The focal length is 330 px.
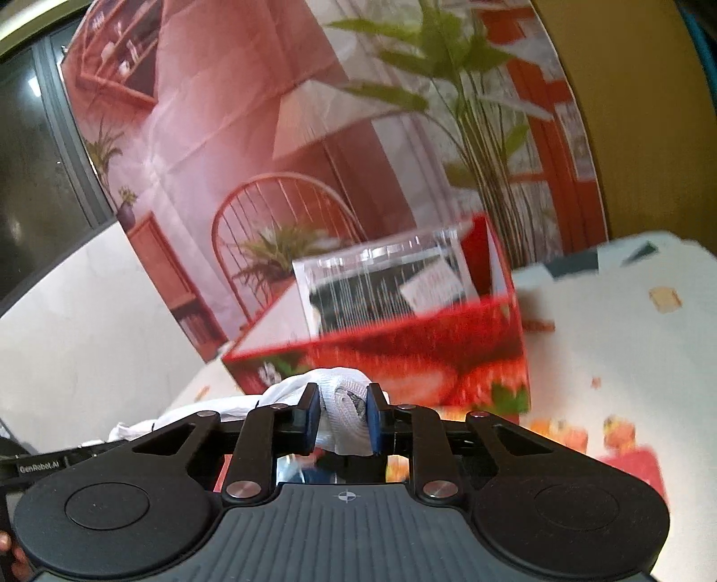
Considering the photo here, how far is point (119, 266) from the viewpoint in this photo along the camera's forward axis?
105.2 centimetres

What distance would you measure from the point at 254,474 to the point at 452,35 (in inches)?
25.99

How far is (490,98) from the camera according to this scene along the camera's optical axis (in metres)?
0.458

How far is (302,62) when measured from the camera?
1.682 feet

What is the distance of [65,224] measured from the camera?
1038 millimetres

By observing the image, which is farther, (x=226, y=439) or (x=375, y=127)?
(x=375, y=127)

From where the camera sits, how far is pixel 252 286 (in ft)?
2.835

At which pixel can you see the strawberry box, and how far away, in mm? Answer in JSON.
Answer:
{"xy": [403, 353], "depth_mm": 270}

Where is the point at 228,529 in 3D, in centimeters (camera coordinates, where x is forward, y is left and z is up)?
(4.4, 1.9, -3.5)

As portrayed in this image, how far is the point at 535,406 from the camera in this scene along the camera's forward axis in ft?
0.887

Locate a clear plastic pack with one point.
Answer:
(385, 286)

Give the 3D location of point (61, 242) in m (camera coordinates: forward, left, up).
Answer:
(1.029, 1.201, 0.303)

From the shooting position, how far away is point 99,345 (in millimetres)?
1019

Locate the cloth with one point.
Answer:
[287, 389]

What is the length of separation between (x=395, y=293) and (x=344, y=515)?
395 mm

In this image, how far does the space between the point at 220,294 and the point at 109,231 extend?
0.596m

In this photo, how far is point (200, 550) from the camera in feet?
0.126

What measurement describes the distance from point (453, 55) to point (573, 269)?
1.364 feet

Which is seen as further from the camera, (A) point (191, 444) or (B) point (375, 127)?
(B) point (375, 127)
